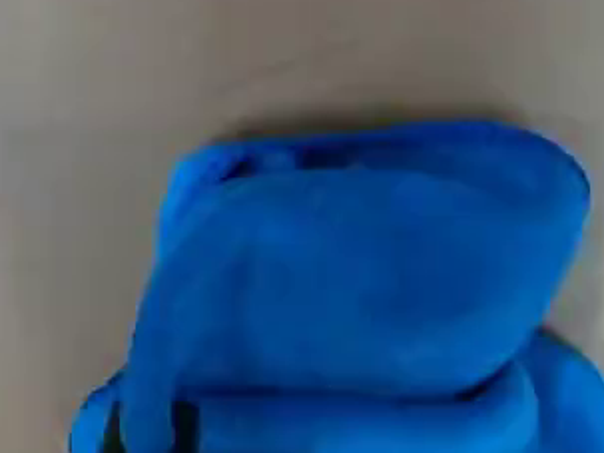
Identify whichever of the spot at (537, 400) and the spot at (176, 318) lies farther from the camera.

spot at (537, 400)

What is the distance between the camera and the spot at (321, 88)? [cm] Number only.

19.2

what depth is the spot at (391, 112) at
[cm] Number only.

19.4

What's the distance from my viewpoint to the spot at (429, 140)? [cm] Number only.

18.5

what depth is the spot at (507, 156) at
[cm] Number only.

18.3

Checking: how far is the spot at (321, 88) from the spot at (507, 156)? [cm] Number only.

4.6

Work out how far the spot at (547, 10) is from the camera's viewpoint. [cm] Number only.

18.5

